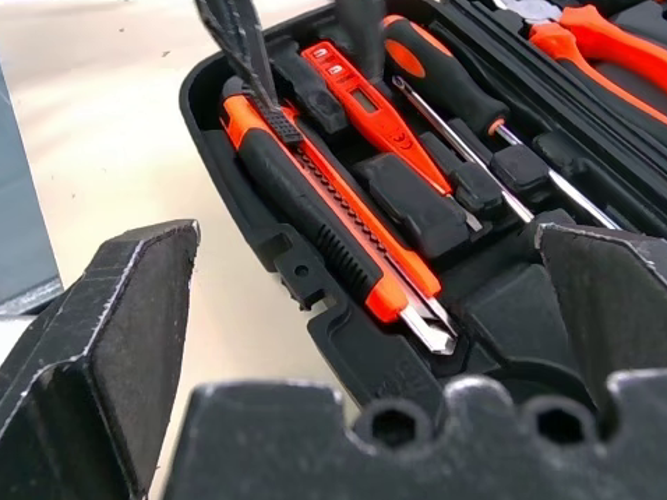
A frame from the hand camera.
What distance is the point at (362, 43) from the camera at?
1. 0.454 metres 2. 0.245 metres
2. 0.245 metres
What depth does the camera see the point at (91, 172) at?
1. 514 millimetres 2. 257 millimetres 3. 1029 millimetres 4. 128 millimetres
2. 257 millimetres
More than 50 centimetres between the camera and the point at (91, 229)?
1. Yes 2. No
2. No
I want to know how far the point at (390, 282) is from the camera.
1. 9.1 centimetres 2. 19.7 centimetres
2. 19.7 centimetres
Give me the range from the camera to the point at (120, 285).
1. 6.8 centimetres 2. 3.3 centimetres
1. 6.8 centimetres
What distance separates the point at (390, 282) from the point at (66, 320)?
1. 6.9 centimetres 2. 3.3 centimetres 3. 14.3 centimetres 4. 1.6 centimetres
3. 14.3 centimetres
